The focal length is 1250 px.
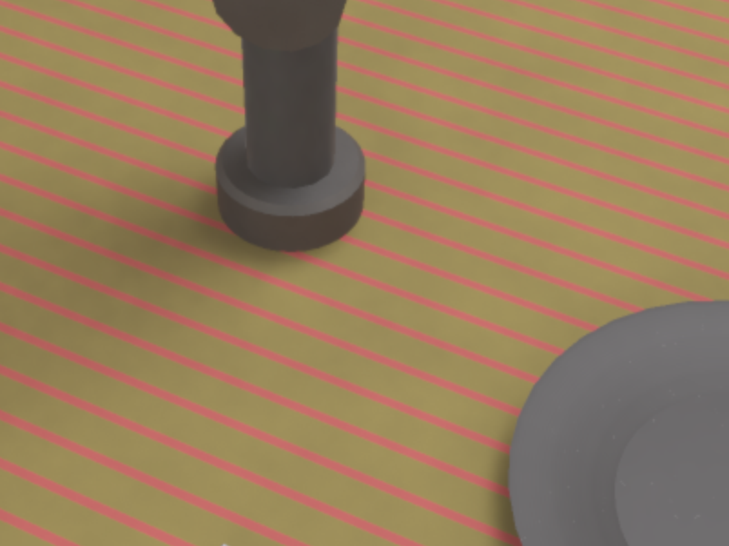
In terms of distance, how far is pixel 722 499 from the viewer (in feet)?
1.914

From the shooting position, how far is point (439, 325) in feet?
2.158

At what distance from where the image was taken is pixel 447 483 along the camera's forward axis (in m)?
0.590

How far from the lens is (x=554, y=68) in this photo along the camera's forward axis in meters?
0.812

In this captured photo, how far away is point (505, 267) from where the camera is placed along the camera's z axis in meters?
0.688
